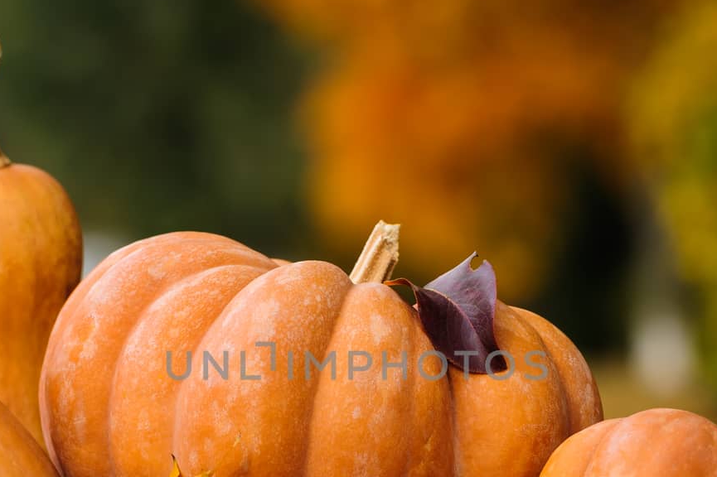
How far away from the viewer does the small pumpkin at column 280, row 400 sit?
~38.1in
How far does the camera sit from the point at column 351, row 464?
~38.4in
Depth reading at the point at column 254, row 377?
~38.0in
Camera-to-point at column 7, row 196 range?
~43.5in
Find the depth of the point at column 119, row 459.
~39.8in
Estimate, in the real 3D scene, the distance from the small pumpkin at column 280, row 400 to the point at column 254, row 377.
~0.7in
